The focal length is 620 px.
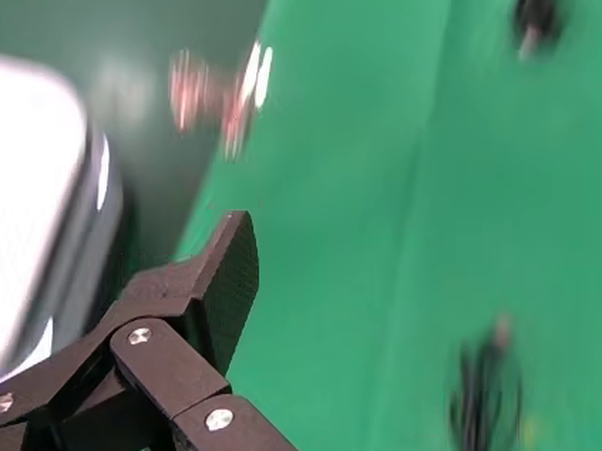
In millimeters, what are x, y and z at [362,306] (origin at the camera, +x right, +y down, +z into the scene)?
(44, 56, 435)

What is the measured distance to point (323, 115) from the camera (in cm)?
47.1

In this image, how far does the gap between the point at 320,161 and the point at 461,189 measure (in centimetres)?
10.9

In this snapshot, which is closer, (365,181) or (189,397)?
(189,397)

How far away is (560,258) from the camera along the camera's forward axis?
17.85 inches

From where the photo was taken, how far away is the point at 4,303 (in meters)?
0.421

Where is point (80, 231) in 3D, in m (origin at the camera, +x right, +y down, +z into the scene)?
(-0.141, 0.003, 0.436)

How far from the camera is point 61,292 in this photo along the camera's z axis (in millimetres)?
427

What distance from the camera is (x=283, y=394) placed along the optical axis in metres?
0.416

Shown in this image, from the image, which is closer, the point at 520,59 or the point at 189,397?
the point at 189,397

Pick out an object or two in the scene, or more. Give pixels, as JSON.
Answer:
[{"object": "cord", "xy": [484, 393]}]

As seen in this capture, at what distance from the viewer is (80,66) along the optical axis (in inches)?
18.40

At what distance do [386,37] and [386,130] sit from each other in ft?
0.269

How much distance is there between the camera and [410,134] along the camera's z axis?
1.546 ft

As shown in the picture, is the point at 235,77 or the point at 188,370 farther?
the point at 235,77

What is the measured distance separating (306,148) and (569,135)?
0.217 meters

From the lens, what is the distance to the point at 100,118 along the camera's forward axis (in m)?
0.459

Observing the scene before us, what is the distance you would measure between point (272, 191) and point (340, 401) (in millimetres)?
152
